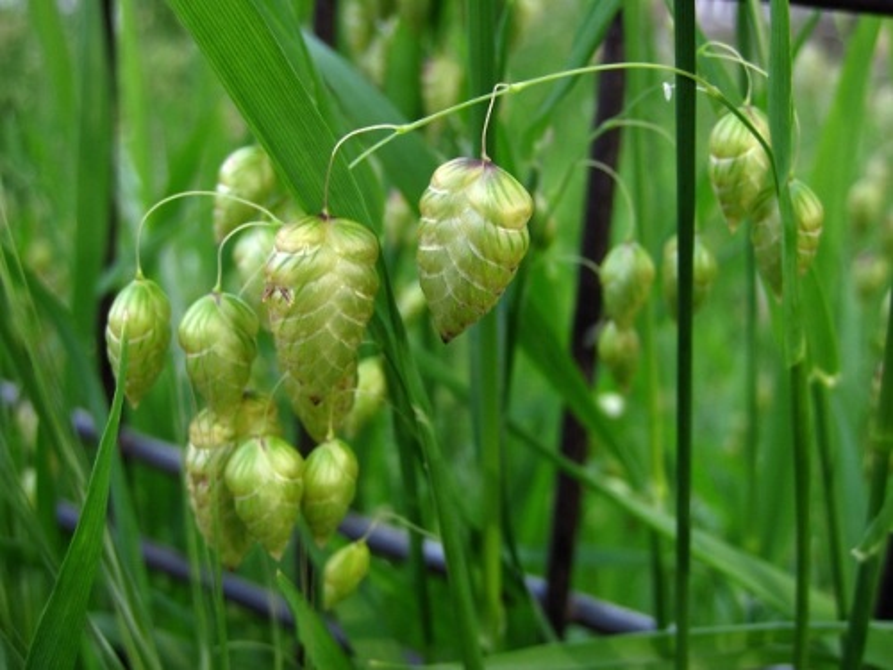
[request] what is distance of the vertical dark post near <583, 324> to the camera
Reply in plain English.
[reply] 246 mm or so.
